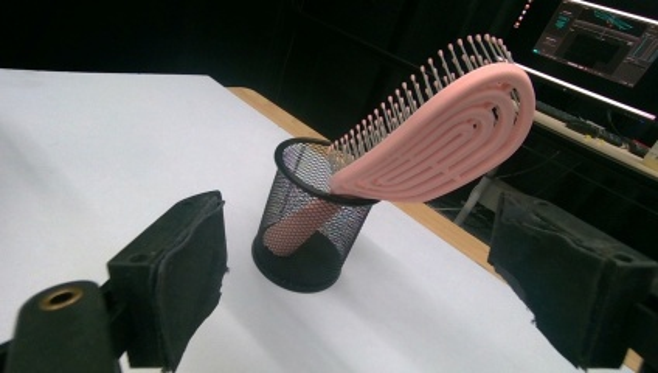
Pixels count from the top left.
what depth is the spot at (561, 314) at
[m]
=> approximately 0.071m
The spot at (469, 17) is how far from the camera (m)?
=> approximately 1.537m
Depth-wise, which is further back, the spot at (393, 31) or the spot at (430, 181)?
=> the spot at (393, 31)
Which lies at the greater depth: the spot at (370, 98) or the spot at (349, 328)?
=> the spot at (370, 98)
